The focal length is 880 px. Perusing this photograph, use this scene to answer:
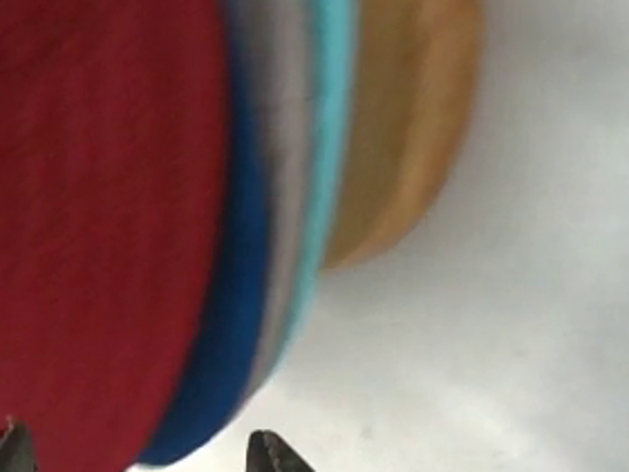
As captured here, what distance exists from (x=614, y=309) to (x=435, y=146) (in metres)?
0.063

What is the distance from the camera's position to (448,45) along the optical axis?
9.29 inches

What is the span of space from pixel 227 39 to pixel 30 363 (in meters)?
0.076

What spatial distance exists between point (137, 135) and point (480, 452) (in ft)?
0.538

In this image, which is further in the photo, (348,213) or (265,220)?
(348,213)

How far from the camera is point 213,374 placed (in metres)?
0.200

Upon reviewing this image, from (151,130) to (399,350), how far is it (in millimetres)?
154

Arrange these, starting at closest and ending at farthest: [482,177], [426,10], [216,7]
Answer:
[216,7] < [426,10] < [482,177]

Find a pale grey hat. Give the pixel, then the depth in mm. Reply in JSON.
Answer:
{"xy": [242, 7], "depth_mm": 166}

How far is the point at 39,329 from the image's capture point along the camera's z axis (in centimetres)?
17.1

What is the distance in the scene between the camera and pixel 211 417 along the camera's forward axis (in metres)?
0.206

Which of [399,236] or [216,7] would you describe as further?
[399,236]

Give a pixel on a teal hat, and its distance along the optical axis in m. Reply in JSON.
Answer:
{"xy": [318, 5], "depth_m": 0.172}

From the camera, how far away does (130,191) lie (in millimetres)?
165

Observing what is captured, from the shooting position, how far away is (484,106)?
0.251m

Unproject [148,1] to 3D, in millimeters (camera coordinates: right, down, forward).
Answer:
(-29, -40, 155)

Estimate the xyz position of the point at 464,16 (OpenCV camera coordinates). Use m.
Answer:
(0.036, -0.054, 0.236)

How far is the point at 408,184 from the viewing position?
253 mm

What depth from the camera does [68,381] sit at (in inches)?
7.11
